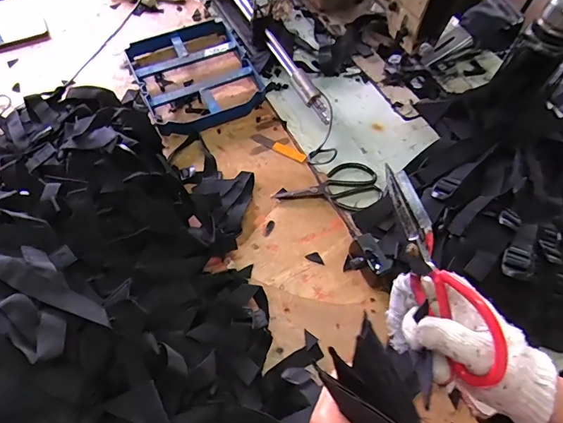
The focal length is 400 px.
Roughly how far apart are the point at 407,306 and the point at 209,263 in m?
0.334

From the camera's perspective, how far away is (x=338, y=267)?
25.19 inches

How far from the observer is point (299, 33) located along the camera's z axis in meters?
0.873

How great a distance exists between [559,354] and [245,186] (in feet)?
1.762

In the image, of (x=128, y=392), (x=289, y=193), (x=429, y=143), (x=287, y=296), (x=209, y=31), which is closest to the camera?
(x=128, y=392)

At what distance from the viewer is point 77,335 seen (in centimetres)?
43.9

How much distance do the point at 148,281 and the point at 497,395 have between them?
0.389 meters

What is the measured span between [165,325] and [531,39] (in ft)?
2.254

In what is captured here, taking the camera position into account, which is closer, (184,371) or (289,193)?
(184,371)

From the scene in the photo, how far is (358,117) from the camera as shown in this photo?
78.1 cm

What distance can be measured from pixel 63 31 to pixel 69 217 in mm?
583

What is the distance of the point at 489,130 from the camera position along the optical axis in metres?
0.663

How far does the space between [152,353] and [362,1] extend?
2.742ft

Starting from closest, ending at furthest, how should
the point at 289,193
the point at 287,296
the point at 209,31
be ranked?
1. the point at 287,296
2. the point at 289,193
3. the point at 209,31

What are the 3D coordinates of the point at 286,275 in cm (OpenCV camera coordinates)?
(0.8, 10.1, 63.2)

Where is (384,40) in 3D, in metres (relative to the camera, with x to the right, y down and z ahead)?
(0.215, -0.356, 0.849)

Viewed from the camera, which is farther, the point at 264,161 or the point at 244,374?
the point at 264,161

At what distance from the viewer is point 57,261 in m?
0.468

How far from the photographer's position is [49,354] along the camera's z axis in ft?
1.337

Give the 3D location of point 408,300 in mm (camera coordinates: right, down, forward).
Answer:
(123, 86, 388)

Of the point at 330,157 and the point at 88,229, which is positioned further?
the point at 330,157

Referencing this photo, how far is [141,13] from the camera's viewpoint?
87.5cm

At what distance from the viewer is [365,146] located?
2.431 feet
